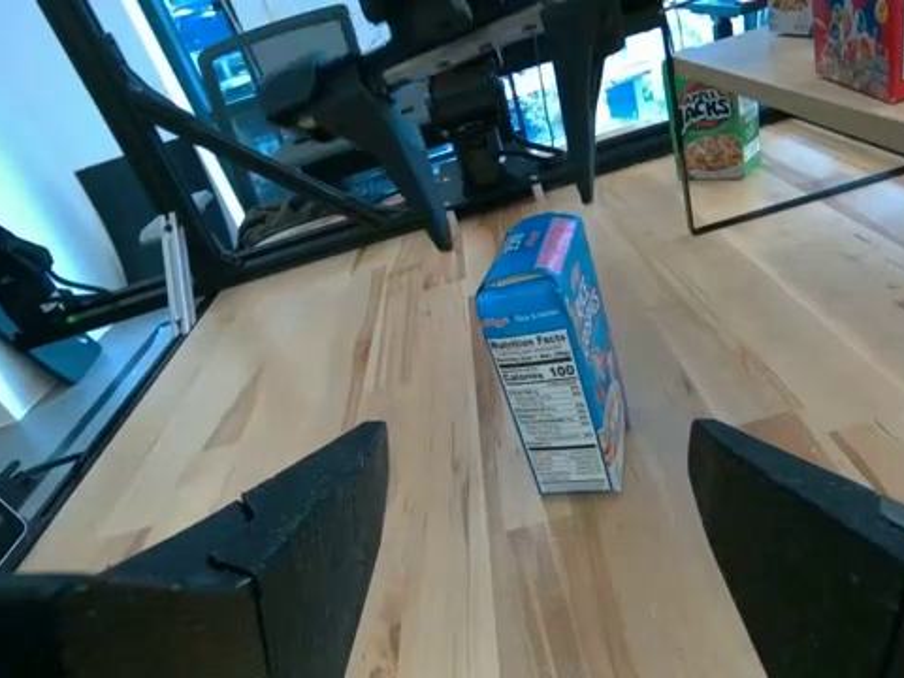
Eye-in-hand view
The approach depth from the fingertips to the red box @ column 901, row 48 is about 6.3 inches.
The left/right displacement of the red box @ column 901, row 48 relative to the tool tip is 5.8 inches to the right.
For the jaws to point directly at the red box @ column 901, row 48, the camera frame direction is up.
